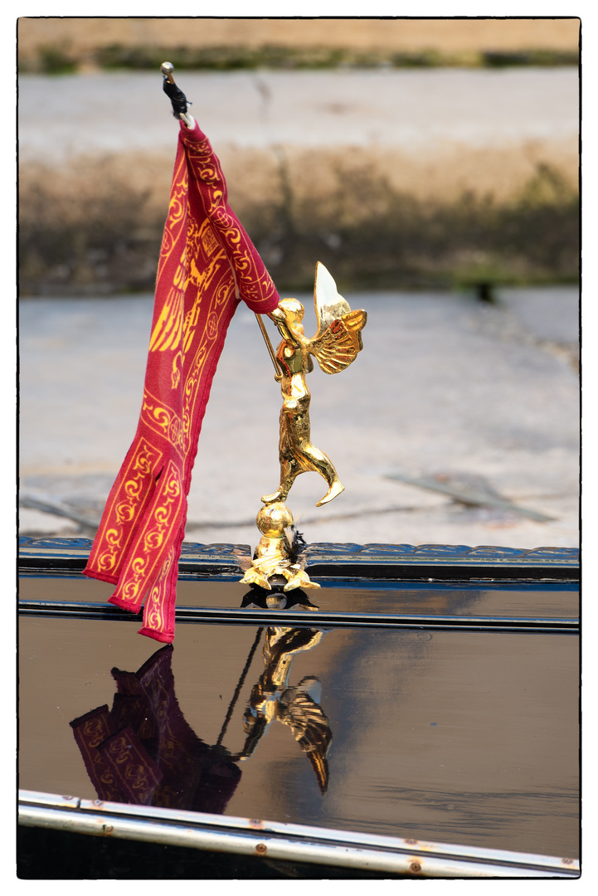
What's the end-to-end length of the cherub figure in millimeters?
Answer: 190
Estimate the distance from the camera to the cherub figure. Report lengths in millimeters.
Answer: 1091
